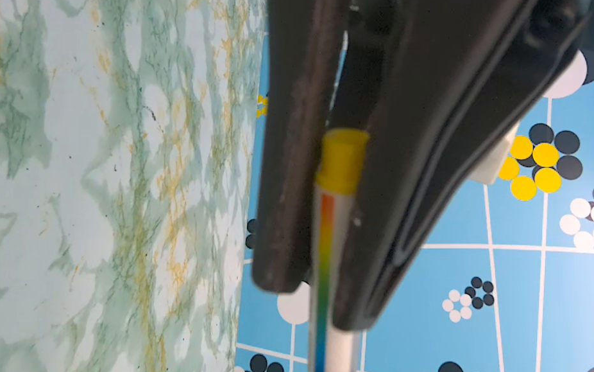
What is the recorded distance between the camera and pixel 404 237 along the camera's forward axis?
0.073 m

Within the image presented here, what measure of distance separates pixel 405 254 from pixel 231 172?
50.2cm

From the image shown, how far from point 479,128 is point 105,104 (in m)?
0.310

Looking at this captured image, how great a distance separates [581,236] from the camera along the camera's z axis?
1.791ft

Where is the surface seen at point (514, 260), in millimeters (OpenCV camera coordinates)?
(290, 92, 562)

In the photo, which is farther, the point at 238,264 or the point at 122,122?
the point at 238,264

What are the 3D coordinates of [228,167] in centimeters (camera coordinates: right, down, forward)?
(-8.4, -2.4, 55.5)

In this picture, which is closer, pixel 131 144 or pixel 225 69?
pixel 131 144

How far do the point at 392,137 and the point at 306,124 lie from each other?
0.014m

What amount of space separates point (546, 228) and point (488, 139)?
56.6 cm

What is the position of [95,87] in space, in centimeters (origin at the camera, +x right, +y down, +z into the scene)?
(-14.6, -6.9, 32.1)

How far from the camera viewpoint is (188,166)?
0.455 meters

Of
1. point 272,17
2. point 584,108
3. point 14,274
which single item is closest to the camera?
point 272,17

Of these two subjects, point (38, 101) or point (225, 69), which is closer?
point (38, 101)

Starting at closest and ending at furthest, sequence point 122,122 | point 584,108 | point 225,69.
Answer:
point 122,122 < point 225,69 < point 584,108

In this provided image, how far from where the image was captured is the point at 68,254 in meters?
0.300

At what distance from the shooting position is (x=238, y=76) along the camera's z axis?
58.1cm

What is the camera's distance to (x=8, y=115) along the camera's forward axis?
25.3 centimetres

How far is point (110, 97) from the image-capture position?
336 millimetres

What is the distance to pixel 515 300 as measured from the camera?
551 millimetres

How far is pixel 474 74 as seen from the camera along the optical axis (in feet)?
0.181

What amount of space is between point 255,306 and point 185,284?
196 mm
